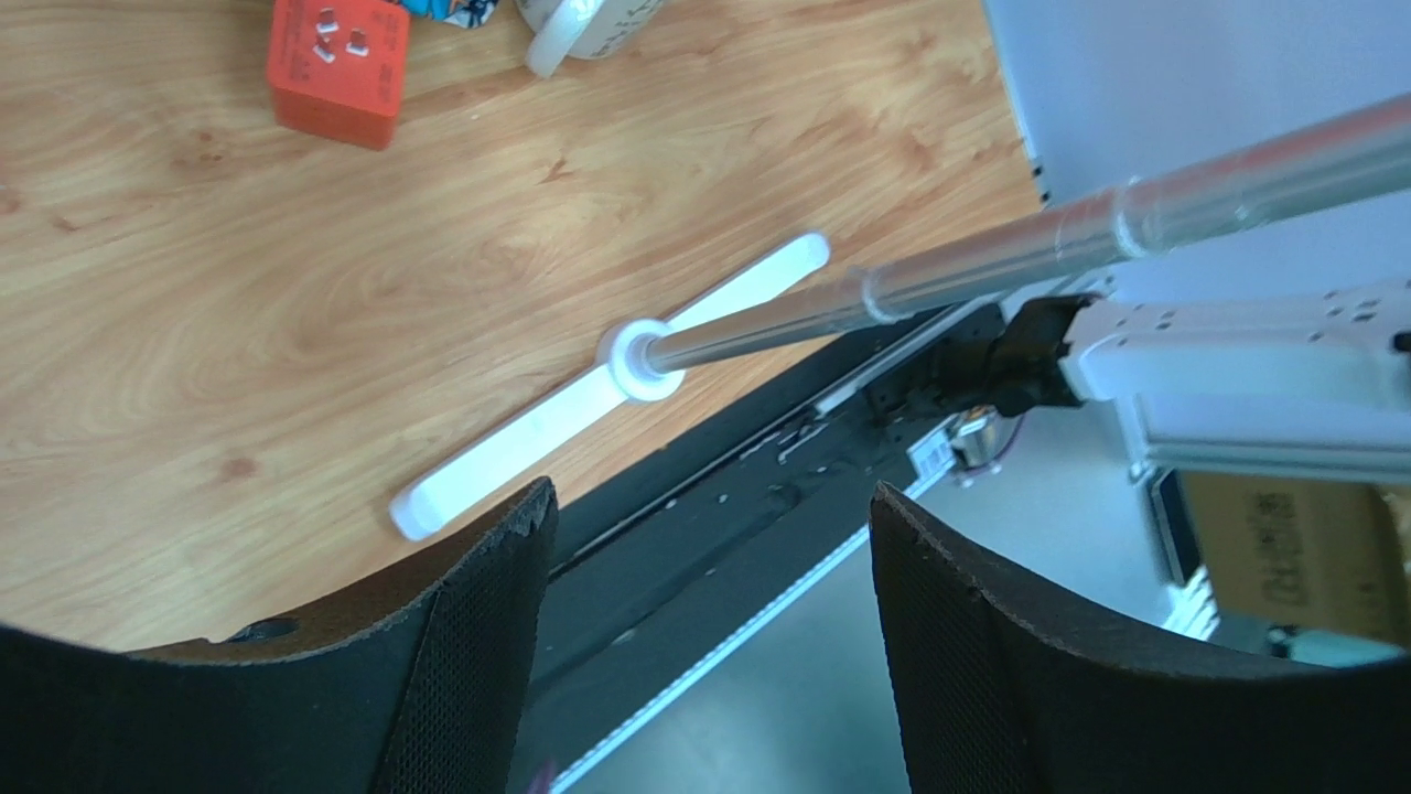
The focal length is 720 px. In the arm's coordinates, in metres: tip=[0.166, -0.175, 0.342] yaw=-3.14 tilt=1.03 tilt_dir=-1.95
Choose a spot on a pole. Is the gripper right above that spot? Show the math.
Pole: at (1335, 163)
Going straight down, the gripper lands at: (426, 452)
Offset right in the image ≈ 0.118 m
Offset up in the image ≈ 0.074 m
Image right, in the arm's axes = (cos(yaw), sin(yaw)) = (cos(-3.14), sin(-3.14)) = (-1.000, -0.002)
Image up, in the arm's axes = (-sin(yaw), cos(yaw)) = (0.002, -1.000)
Move = offset right * image right + offset up * image up = 0.118 * (-1.000, -0.002) + 0.074 * (0.002, -1.000) = (-0.118, -0.074) m
Target = tip + move = (0.166, -0.175) + (-0.118, -0.074) = (0.048, -0.249) m
Distance to move = sqrt((-0.118)^2 + (-0.074)^2) = 0.139 m
Lined up (within 0.02 m)? 0.139 >= 0.02, so no
